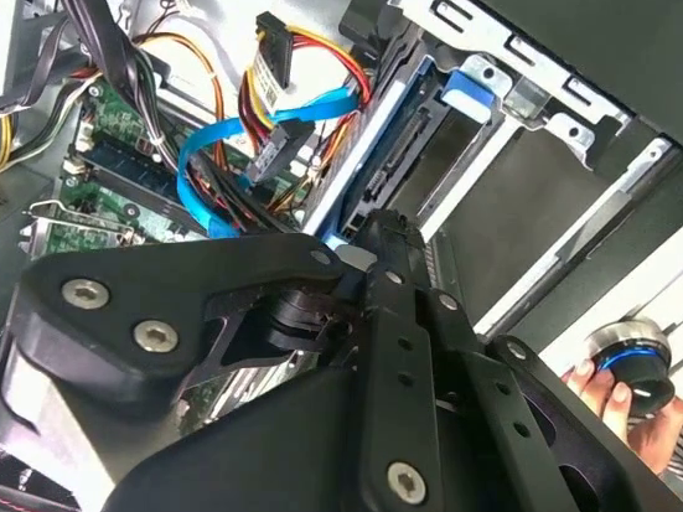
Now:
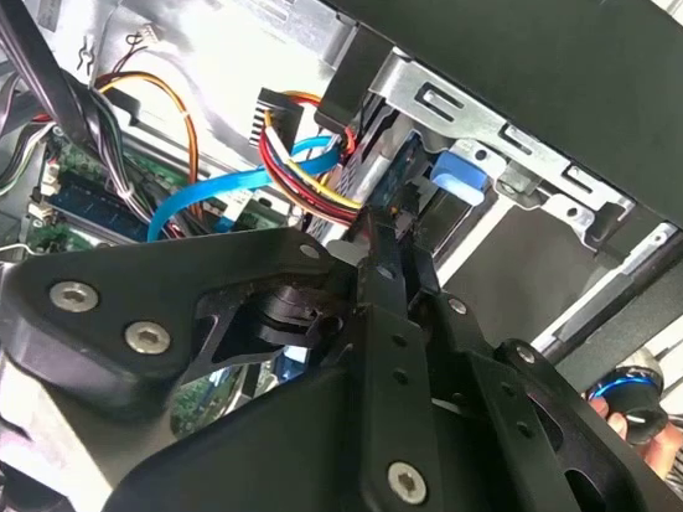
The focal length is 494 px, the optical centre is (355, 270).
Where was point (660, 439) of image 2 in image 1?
[667, 412]
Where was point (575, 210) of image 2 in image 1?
[577, 129]
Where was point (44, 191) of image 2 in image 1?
[78, 147]
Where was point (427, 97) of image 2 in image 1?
[440, 9]
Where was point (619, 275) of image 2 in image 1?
[617, 192]
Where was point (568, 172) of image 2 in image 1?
[568, 85]
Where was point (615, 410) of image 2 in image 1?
[620, 380]
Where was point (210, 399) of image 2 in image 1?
hidden
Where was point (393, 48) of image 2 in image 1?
out of view
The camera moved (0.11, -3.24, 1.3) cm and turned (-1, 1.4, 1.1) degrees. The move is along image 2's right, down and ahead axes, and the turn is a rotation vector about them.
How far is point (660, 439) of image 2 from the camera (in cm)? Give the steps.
Same point in image 1: (667, 412)
Lens distortion: small
With the camera's turn undone = (667, 412) rotated by (1, -1.4, -1.1) degrees = (651, 395)
Shift in y = 395 - 439 = -44 px
Pixels from centre = 395 - 270 = 125 px
Depth = (focal length · move down - pixels from centre · move ahead) / shift = (494 · (-3.24) - 125 · 1.3) / (-44) = (-1600.56 - 162.5) / (-44) = -1763.06 / (-44) = 40.1 cm
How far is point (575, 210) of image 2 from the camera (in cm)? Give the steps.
Same point in image 1: (577, 129)
Lens distortion: small
With the camera's turn undone = (577, 129) rotated by (1, -1.4, -1.1) degrees = (561, 117)
Shift in y = 117 - 210 = -93 px
Pixels from centre = 117 - 270 = -153 px
Depth = (focal length · move down - pixels from centre · move ahead) / shift = (494 · (-3.24) - (-153) · 1.3) / (-93) = (-1600.56 - (-198.9)) / (-93) = -1401.66 / (-93) = 15.1 cm
